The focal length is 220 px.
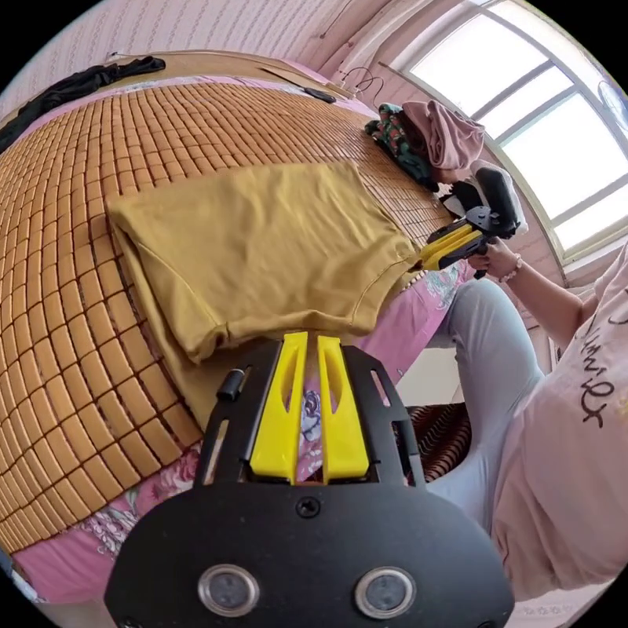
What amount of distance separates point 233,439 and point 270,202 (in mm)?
365

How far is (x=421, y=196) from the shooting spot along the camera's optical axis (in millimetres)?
724

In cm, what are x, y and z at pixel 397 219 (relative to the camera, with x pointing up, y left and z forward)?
(24.9, -21.5, 52.8)

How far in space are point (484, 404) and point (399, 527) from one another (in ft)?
1.611

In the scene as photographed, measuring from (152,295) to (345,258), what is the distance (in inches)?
11.44

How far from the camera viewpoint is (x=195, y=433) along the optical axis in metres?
0.178

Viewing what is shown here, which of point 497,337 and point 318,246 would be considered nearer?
point 318,246

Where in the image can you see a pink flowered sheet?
[133,507]

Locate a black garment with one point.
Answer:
(55, 95)

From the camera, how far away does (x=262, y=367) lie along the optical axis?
9.5 cm

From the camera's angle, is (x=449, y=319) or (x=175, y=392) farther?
(x=449, y=319)

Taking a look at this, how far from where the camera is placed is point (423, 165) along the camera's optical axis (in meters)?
0.707

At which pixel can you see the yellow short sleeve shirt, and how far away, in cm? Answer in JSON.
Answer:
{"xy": [251, 240], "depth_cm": 29.8}

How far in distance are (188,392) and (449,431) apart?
0.546 m

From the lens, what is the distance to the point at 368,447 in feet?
0.206

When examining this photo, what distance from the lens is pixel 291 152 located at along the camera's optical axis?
45.0 cm

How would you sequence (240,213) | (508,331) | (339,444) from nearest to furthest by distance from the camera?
1. (339,444)
2. (240,213)
3. (508,331)

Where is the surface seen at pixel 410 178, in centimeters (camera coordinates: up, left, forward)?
(55.6, -38.7, 76.1)

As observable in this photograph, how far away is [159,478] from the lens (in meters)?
0.146

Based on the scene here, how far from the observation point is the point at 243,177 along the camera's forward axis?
343 mm

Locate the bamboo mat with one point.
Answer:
(23, 279)

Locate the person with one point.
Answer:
[604,397]
